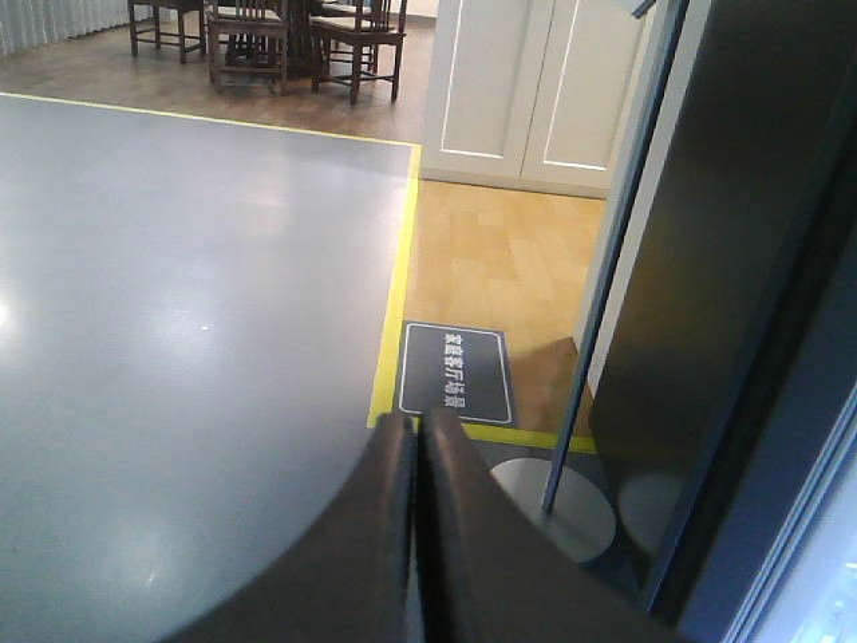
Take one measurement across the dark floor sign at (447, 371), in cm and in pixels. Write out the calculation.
Real size ≈ 29.8 cm
Edge pixels: (399, 366), (511, 379)
Size in the image = √((511 - 399)² + (379 - 366)²) = 113 px
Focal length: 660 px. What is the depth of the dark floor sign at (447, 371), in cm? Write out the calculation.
Distance = focal length × real size / size in the image = 660 × 29.8 / 113 = 174.1 cm
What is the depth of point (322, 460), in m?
1.42
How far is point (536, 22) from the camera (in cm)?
285.1
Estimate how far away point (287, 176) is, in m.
3.03
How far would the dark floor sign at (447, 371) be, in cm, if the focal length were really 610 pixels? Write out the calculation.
Distance = focal length × real size / size in the image = 610 × 29.8 / 113 = 160.9 cm
